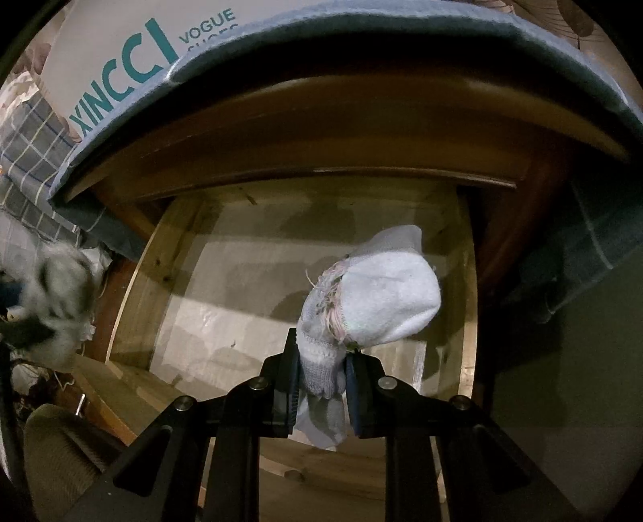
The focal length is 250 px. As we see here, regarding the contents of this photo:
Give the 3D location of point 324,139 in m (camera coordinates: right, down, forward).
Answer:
(0.002, -0.064, 0.108)

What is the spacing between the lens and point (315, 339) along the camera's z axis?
0.095 m

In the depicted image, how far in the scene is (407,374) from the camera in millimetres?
194

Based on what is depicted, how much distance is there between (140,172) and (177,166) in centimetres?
4.8

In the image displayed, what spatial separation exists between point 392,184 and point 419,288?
196 mm

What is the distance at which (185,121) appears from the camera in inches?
3.08

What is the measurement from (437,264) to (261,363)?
0.204 meters

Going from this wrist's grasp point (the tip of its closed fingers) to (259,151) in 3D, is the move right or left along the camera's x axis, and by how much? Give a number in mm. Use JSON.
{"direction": "left", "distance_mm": 35}

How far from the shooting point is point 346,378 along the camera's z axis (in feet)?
0.315

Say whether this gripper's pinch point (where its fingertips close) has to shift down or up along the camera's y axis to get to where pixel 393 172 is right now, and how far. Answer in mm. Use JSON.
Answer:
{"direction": "up", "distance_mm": 89}

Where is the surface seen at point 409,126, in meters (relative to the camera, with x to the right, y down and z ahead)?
(0.039, -0.064, 0.089)

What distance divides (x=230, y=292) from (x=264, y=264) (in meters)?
0.053

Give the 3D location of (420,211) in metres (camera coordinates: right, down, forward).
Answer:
(0.115, -0.071, 0.265)

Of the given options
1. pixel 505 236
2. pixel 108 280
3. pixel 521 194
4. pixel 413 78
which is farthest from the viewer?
pixel 108 280

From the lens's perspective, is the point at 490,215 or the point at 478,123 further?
the point at 490,215

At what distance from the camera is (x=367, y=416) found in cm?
6.6

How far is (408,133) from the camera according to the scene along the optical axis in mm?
93

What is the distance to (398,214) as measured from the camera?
0.270 m

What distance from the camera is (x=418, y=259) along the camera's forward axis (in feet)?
0.314

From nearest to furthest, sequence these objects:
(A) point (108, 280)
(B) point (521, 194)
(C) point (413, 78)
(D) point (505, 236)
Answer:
(C) point (413, 78) → (B) point (521, 194) → (D) point (505, 236) → (A) point (108, 280)

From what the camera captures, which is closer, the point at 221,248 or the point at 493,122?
the point at 493,122

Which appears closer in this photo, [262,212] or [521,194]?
[521,194]

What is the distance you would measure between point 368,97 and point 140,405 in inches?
10.17

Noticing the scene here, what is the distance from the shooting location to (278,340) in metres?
0.239

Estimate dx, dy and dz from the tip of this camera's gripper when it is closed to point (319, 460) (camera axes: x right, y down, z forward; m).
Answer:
(-0.002, 0.105, 0.018)

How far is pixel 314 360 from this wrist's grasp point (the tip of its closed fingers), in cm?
3.5

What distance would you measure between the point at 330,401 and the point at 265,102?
0.123 metres
